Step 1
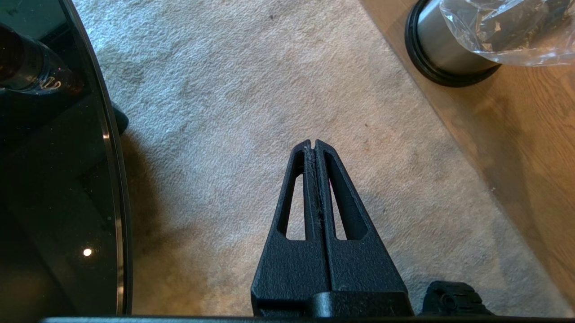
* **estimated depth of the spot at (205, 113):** 0.65 m
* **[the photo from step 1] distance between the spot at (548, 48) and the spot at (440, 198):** 0.36 m
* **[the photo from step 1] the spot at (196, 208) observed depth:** 0.64 m
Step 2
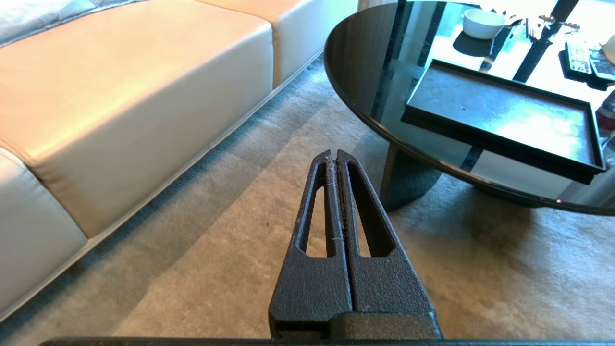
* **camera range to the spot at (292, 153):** 1.19 m
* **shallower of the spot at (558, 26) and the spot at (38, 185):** the spot at (38, 185)
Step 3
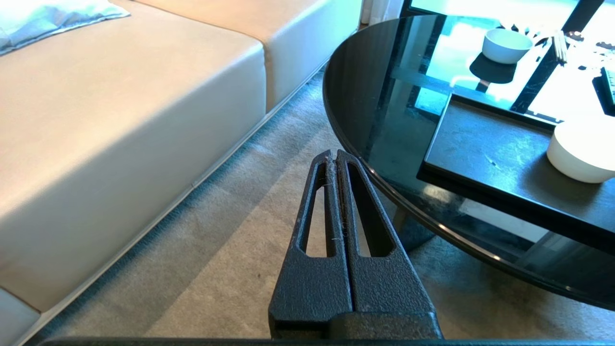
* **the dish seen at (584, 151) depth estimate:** 0.51 m
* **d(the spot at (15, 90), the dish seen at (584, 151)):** 1.06 m
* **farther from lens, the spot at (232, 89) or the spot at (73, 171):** the spot at (232, 89)
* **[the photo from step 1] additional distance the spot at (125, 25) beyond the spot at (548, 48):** 0.30 m
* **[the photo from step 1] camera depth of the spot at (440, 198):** 0.65 m
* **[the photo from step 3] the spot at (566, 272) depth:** 0.42 m
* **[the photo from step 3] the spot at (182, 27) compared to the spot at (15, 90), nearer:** the spot at (15, 90)
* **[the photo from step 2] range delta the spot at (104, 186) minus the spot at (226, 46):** -0.18 m
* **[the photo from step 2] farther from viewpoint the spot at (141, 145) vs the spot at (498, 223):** the spot at (498, 223)
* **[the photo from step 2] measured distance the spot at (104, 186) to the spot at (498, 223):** 1.11 m
